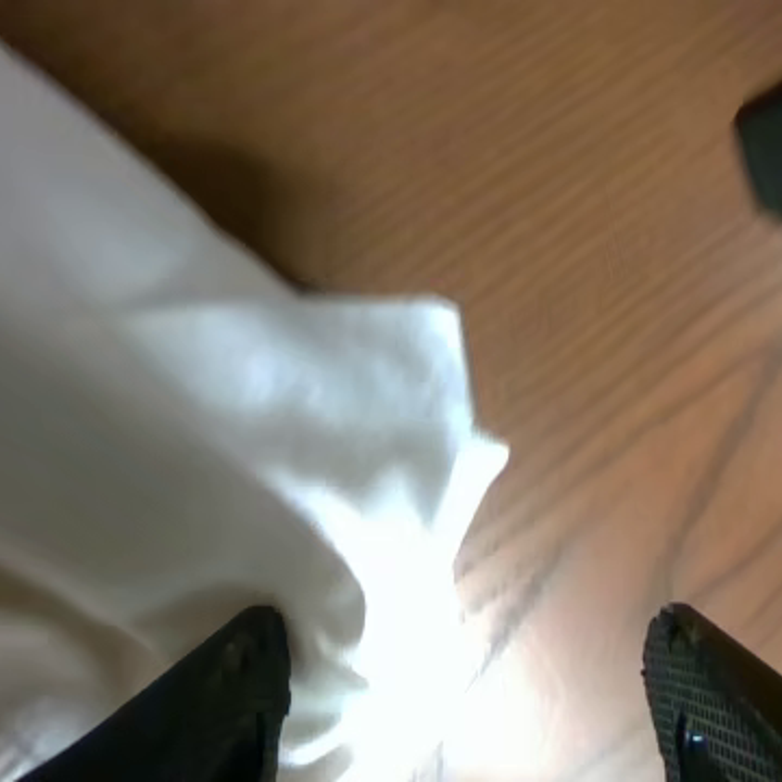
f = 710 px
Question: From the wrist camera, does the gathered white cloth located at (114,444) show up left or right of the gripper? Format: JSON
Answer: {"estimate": "left"}

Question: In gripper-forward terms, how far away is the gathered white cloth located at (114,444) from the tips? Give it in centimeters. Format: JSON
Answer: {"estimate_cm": 5.4}

